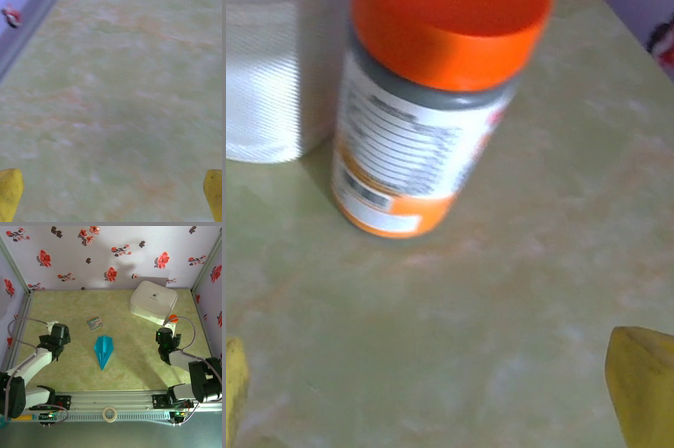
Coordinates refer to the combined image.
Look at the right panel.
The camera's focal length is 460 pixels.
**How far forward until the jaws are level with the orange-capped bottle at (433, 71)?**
4.6 centimetres

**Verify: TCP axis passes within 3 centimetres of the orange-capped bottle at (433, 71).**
No

